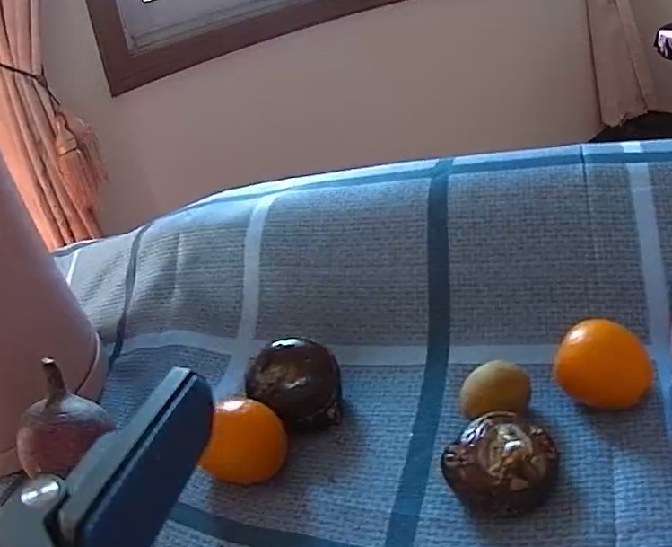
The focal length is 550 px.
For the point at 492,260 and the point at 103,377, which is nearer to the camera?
the point at 492,260

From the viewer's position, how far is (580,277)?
24.0 centimetres

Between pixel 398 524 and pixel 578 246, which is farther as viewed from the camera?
pixel 578 246

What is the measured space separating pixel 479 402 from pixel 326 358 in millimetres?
72

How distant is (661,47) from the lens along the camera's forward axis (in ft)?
5.10

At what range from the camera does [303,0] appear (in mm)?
1164

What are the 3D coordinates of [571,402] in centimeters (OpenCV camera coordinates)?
(9.6, 5.6, 20.9)

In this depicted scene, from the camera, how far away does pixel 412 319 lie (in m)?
0.27

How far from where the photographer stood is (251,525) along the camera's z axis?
0.20m

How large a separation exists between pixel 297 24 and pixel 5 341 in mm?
1090

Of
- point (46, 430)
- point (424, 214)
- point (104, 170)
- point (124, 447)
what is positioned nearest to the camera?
point (124, 447)

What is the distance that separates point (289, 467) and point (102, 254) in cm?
24.9

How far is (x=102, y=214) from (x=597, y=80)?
1.99 meters

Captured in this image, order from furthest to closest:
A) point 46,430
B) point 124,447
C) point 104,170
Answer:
point 104,170 > point 46,430 > point 124,447

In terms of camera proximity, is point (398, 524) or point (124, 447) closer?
point (124, 447)

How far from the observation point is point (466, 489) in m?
0.17

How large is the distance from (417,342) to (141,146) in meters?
0.91

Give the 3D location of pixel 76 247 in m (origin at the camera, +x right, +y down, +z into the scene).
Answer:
(-0.226, -0.017, 0.438)

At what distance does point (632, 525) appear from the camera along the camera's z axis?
15.1 cm

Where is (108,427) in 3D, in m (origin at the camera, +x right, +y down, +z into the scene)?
(-0.107, 0.072, 0.233)

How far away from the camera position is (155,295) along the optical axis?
1.100 feet

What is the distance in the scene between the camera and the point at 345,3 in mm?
1220

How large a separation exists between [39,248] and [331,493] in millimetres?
214
